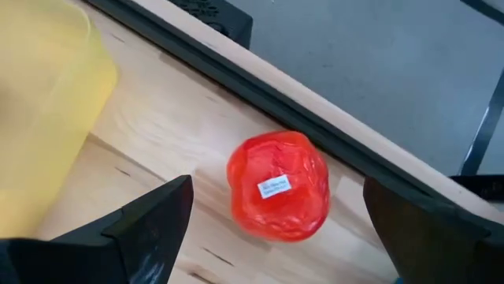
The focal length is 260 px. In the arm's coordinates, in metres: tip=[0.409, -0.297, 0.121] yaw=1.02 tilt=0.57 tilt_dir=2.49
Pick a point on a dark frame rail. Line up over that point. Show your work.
Dark frame rail: at (331, 125)
Spot straight below the gripper: (264, 191)
Gap right in the picture ~ 0.061 m
Gap up in the picture ~ 0.057 m
Picture right, in the arm's axes = (cos(yaw), sin(yaw)) = (cos(1.02), sin(1.02)) = (0.523, 0.852)
Picture up, in the arm's axes = (-sin(yaw), cos(yaw)) = (-0.852, 0.523)
Move = gap right * picture right + gap up * picture up = 0.061 * (0.523, 0.852) + 0.057 * (-0.852, 0.523) = (-0.017, 0.082) m
New position = tip + move = (0.409, -0.297) + (-0.017, 0.082) = (0.392, -0.215) m
Length of the move = sqrt((-0.017)**2 + 0.082**2) = 0.084 m
Lined up already (within 0.02 m)? 0.084 >= 0.02, so no
